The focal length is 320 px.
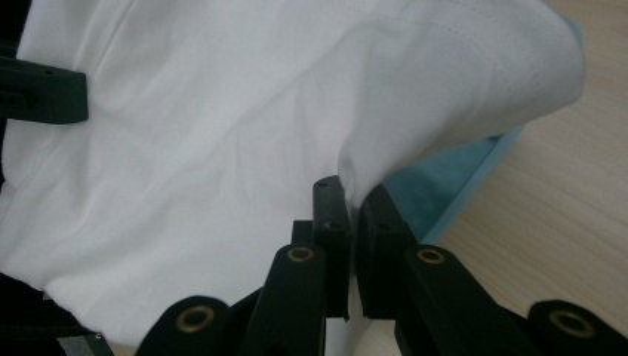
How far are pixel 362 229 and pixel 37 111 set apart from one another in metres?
0.15

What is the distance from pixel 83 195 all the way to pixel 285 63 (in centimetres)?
12.1

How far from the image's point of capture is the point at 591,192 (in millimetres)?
209

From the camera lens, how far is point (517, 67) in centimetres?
8.6

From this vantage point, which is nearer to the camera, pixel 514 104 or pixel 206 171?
pixel 514 104

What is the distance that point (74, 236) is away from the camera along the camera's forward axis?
163mm

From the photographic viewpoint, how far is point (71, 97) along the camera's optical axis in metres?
0.14

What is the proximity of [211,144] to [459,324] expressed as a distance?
12.8 centimetres

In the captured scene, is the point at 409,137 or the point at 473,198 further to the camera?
the point at 473,198

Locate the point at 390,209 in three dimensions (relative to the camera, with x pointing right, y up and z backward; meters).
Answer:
(0.020, -0.008, -0.084)

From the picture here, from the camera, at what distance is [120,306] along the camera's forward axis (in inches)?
6.18

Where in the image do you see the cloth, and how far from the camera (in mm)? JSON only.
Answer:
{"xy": [245, 126], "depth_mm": 143}

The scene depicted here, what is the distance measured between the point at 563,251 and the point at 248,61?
22.7cm

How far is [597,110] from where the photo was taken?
0.22m

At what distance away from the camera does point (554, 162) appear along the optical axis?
22.0cm

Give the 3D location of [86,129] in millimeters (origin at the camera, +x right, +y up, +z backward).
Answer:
(-107, 23, -151)

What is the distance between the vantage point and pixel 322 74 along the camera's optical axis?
12.4cm

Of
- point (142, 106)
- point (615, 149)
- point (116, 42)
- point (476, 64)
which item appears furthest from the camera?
point (615, 149)
